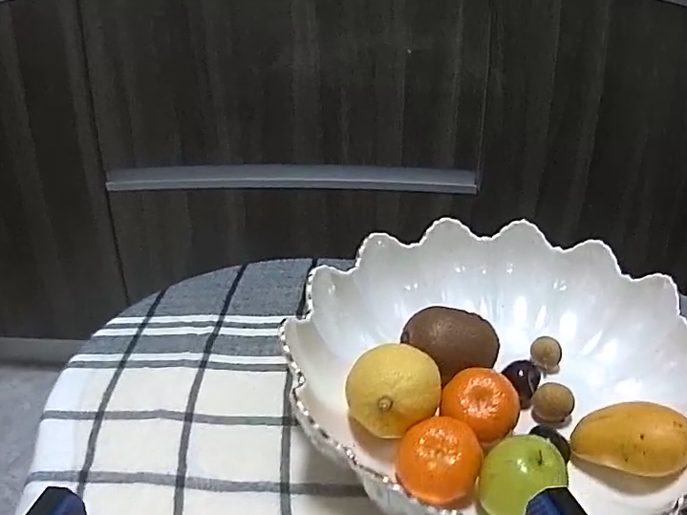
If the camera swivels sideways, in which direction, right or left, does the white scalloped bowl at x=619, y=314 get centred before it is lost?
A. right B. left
A. right
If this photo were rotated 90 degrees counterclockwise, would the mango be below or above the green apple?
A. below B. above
B. above
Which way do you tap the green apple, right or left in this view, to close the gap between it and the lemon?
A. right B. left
B. left
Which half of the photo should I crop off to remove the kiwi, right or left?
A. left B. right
B. right
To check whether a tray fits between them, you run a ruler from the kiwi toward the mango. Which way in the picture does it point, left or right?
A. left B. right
B. right
